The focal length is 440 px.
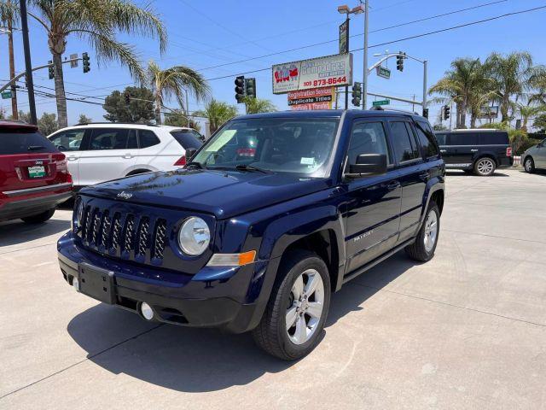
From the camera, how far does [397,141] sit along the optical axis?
4.68 meters

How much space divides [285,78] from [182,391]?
1075 inches

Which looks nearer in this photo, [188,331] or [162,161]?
[188,331]

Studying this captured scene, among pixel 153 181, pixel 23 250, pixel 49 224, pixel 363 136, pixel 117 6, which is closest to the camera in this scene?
pixel 153 181

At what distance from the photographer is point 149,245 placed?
109 inches

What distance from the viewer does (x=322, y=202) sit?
10.7 ft

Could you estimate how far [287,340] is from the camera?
9.82ft

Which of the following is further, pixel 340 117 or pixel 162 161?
pixel 162 161

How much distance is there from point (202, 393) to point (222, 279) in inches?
31.5

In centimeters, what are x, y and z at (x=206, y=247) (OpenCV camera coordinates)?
(-40, 25, 264)

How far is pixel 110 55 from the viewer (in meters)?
14.9

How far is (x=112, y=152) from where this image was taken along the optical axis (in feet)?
29.2

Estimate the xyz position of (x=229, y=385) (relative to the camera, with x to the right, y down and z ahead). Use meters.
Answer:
(-0.29, 1.18, 2.87)

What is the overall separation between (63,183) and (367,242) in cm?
546

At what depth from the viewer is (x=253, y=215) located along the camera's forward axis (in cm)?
275

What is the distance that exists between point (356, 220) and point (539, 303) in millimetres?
2149

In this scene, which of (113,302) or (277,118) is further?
(277,118)

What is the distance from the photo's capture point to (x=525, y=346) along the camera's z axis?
339cm

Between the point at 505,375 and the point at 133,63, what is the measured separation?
15148mm

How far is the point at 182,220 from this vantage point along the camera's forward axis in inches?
106

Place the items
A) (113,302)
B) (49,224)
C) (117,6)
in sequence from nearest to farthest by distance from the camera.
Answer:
(113,302), (49,224), (117,6)

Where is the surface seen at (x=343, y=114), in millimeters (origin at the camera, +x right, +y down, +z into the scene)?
(625, -807, 3898)

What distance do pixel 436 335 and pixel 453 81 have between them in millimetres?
36078
